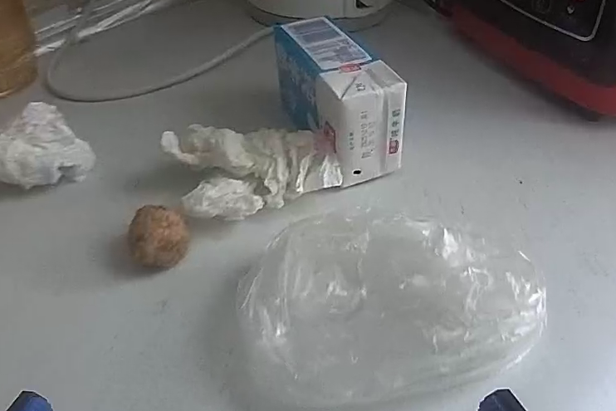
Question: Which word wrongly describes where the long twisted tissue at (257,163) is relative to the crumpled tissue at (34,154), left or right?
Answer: left

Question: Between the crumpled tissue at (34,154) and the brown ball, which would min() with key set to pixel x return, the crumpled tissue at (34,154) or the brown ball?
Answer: the crumpled tissue

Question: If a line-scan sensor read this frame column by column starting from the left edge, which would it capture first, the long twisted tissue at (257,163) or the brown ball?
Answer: the brown ball

